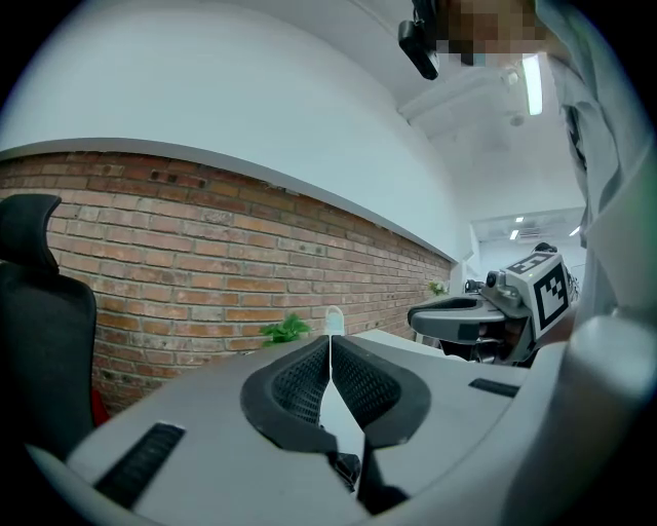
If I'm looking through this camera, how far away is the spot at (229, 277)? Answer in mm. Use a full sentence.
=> The z-distance from the camera to the spot at (229, 277) is 539 mm.
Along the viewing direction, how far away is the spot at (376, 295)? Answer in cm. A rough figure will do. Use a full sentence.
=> Looking through the camera, the spot at (376, 295) is about 105 cm away.
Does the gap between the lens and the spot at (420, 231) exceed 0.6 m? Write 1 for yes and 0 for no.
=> 1
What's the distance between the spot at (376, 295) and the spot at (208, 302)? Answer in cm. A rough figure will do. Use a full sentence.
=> As the crow flies, the spot at (376, 295) to the spot at (208, 302) is 96 cm.
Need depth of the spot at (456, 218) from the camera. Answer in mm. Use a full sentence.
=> The spot at (456, 218) lies at roughly 2288 mm from the camera.
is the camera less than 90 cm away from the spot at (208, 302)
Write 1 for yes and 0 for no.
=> 1
